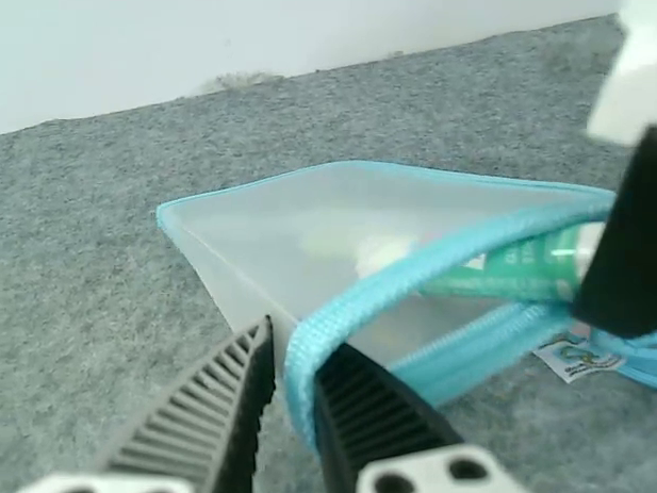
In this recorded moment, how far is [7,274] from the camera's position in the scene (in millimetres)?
253

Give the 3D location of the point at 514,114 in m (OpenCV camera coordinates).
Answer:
(0.121, -0.086, 0.314)

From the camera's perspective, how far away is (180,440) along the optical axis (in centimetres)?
8.4

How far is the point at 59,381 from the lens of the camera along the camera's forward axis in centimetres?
20.7

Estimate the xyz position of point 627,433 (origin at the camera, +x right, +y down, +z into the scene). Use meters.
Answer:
(0.108, 0.068, 0.172)

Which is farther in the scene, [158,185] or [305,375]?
[158,185]

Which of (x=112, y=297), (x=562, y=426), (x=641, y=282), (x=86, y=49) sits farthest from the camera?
(x=86, y=49)

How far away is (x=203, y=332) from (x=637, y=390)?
17.9cm

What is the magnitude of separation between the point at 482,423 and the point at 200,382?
0.402ft

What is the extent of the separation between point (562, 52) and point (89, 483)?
0.40m

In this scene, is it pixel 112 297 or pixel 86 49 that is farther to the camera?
pixel 86 49

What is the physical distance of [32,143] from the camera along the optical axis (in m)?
0.34

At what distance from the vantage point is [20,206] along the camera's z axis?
0.956ft

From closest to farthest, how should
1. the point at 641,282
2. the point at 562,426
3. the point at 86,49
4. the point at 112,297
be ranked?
1. the point at 641,282
2. the point at 562,426
3. the point at 112,297
4. the point at 86,49

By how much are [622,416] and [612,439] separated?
10mm

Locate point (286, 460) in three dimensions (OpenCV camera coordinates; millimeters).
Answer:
(-15, 79, 177)

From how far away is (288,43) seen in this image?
37.9 centimetres

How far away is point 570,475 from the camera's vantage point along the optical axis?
0.17 m

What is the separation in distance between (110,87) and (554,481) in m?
0.37

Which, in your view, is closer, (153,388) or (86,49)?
(153,388)

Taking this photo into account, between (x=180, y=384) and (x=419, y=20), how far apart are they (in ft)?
1.25

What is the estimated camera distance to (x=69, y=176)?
309 mm

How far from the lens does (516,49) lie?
14.57 inches
